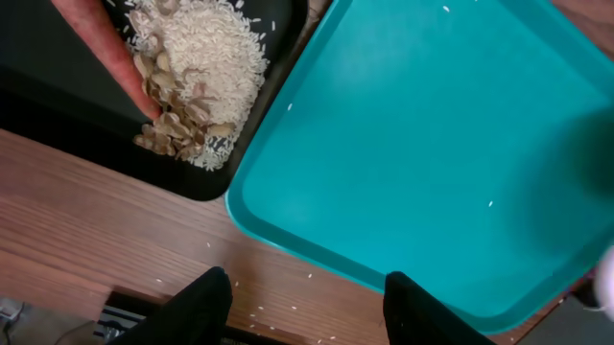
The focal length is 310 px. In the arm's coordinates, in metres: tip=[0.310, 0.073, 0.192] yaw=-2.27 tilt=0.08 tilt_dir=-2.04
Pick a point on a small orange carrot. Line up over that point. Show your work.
Small orange carrot: at (96, 48)
Going straight down, the gripper lands at: (291, 116)
Gap right in the picture ≈ -0.138 m
Gap up in the picture ≈ 0.057 m
Picture right, in the arm's axes = (cos(yaw), sin(yaw)) = (cos(-2.27), sin(-2.27)) = (-0.644, -0.765)
Picture up, in the arm's axes = (-sin(yaw), cos(yaw)) = (0.765, -0.644)
Move = gap right · picture right + gap up · picture up = -0.138 · (-0.644, -0.765) + 0.057 · (0.765, -0.644) = (0.132, 0.069) m
Target = tip + move = (0.310, 0.073) + (0.132, 0.069) = (0.442, 0.142) m
Length of the move = √(0.132² + 0.069²) = 0.149 m
Lined up before the move (within 0.02 m)? 0.149 ≥ 0.02, so no
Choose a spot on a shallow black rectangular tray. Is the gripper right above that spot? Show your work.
Shallow black rectangular tray: at (57, 114)
Going straight down, the gripper lands at: (291, 116)
Gap right in the picture ≈ -0.196 m
Gap up in the picture ≈ 0.003 m
Picture right, in the arm's axes = (cos(yaw), sin(yaw)) = (cos(-2.27), sin(-2.27)) = (-0.644, -0.765)
Picture up, in the arm's axes = (-sin(yaw), cos(yaw)) = (0.765, -0.644)
Move = gap right · picture right + gap up · picture up = -0.196 · (-0.644, -0.765) + 0.003 · (0.765, -0.644) = (0.129, 0.148) m
Target = tip + move = (0.310, 0.073) + (0.129, 0.148) = (0.439, 0.221) m
Length of the move = √(0.129² + 0.148²) = 0.196 m
Lined up (within 0.02 m)? 0.196 ≥ 0.02, so no
